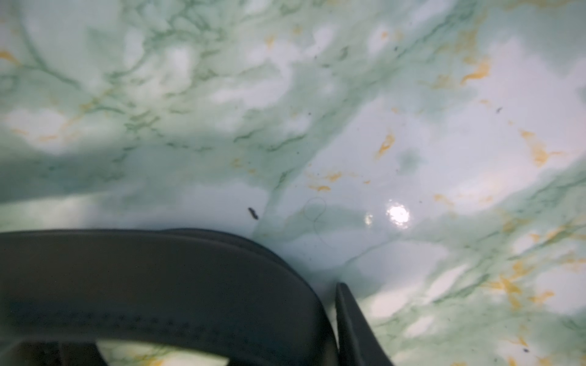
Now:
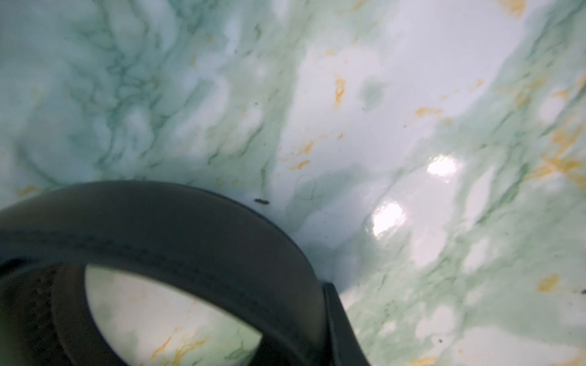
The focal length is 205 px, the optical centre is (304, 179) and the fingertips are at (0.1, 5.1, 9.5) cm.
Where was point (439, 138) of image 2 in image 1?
[440, 224]
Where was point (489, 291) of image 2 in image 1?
[414, 357]
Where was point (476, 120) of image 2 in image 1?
[472, 224]
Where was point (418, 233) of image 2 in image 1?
[386, 290]
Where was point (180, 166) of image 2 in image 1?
[204, 127]
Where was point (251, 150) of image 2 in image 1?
[283, 151]
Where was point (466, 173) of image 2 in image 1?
[444, 261]
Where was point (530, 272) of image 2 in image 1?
[449, 354]
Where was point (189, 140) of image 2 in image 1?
[226, 109]
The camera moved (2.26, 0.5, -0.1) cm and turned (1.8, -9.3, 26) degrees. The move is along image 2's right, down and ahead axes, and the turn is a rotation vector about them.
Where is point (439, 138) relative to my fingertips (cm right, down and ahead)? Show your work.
Same point in image 1: (440, 224)
Lens distortion: small
With the camera's turn undone = (440, 224) rotated by (-1.8, 9.3, -26) degrees = (503, 156)
Shift in x = 503 - 439 = 64 px
Pixels from centre = 503 - 304 = 199 px
Depth = (focal length * move right - pixels from centre * move ahead) / shift = (205 * 2.26 - 199 * (-0.1)) / 64 = (463.3 - (-19.9)) / 64 = 483.2 / 64 = 7.5 cm
Right of the camera = (x - centre x) * depth / focal length = (439 - 304) * 7.5 / 205 = 4.9 cm
Down from the camera = (y - centre y) * depth / focal length = (138 - 179) * 7.5 / 205 = -1.5 cm
From the fingertips = (right, down, depth) - fingertips = (4.9, -1.5, 7.5) - (0.1, 5.1, 9.5) = (4.8, -6.6, -2.0) cm
Between the fingers? no
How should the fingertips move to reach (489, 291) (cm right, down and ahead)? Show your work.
Same point in image 1: (414, 357)
Lens distortion: small, but non-square pixels can throw off triangulation
Depth: about 9.3 cm
Right of the camera: about 8.4 cm
Down from the camera: about 4.8 cm
From the fingertips = (right, down, depth) - fingertips = (8.4, 4.8, 9.3) - (0.1, 5.1, 9.5) = (8.3, -0.3, -0.2) cm
Between the fingers? no
